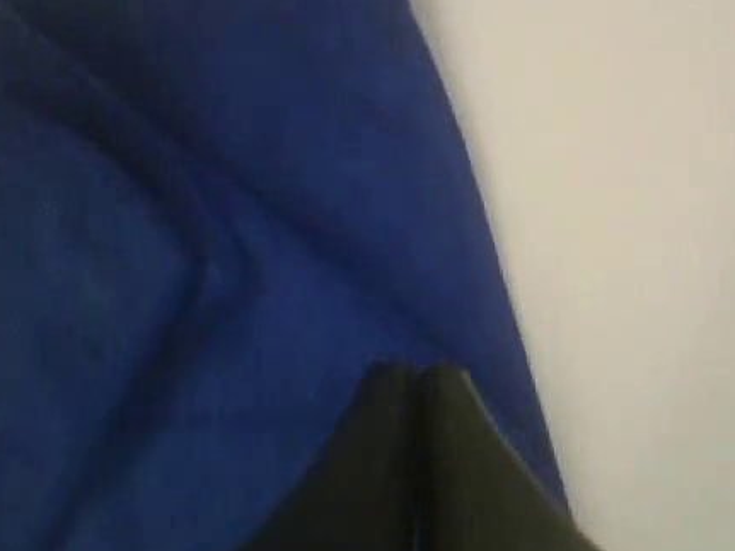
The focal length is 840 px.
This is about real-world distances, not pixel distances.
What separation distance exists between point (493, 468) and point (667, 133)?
0.155m

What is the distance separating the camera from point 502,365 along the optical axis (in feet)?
0.704

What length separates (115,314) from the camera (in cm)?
21.5

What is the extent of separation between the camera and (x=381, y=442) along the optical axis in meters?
0.094

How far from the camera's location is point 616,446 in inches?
8.51

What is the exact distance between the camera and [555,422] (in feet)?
0.717

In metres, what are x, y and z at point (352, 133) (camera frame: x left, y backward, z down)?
(0.004, -0.218, -0.037)

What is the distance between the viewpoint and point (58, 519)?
0.215 metres

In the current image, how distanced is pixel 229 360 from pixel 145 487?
0.036 metres

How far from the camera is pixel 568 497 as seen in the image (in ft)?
0.714

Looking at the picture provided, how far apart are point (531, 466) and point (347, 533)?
0.472 ft

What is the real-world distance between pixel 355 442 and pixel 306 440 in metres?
0.123

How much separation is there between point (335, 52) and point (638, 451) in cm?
13.0

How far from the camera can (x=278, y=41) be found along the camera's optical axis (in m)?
0.221

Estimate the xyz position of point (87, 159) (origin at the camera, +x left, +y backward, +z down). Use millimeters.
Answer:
(72, -220, -30)

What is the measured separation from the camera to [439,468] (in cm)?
8.9

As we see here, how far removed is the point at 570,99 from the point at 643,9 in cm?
3.1

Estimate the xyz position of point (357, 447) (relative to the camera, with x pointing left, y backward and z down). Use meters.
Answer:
(0.001, -0.093, 0.018)
